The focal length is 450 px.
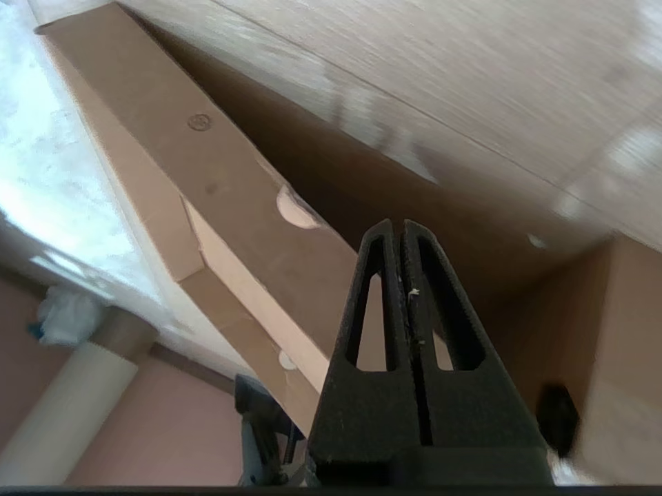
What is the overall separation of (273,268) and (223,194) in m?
0.041

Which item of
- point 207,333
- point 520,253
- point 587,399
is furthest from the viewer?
point 207,333

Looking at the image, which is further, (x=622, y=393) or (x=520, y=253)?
(x=520, y=253)

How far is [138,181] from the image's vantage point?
0.323m

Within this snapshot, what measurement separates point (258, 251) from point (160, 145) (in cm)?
6.8

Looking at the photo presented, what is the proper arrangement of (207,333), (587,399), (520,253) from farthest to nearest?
(207,333), (520,253), (587,399)

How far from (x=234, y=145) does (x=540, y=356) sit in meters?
0.192

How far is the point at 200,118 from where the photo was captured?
21.4cm

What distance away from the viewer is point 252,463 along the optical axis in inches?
45.96

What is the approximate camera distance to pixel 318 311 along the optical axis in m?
0.182

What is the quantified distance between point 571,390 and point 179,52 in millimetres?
269

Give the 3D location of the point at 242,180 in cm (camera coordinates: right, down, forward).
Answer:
(-3.9, -3.0, 20.2)

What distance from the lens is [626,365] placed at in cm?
19.0

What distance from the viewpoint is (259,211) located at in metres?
0.197

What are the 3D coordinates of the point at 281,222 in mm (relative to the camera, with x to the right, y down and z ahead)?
(-21, -11, 195)

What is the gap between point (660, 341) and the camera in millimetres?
198

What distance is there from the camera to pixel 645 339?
197mm

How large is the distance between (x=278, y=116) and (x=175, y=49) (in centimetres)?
6.6

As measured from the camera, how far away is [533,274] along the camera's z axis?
283 mm

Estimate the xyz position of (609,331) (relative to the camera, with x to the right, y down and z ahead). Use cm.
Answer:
(12.8, 3.9, 19.6)

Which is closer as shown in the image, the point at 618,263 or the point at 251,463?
the point at 618,263

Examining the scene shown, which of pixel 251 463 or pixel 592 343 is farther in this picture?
pixel 251 463

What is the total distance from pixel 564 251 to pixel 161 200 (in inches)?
11.38
